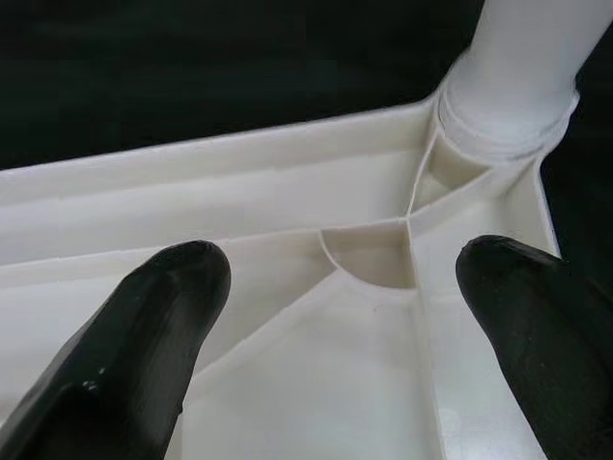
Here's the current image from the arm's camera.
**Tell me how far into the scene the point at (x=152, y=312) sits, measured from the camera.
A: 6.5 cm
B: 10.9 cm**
A: 6.5 cm

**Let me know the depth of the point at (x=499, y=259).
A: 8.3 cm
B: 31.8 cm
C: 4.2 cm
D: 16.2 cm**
A: 8.3 cm

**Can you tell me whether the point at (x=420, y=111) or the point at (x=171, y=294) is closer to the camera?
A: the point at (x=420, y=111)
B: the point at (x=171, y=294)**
B: the point at (x=171, y=294)

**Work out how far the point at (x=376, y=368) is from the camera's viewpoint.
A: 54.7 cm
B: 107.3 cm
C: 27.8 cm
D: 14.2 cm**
D: 14.2 cm

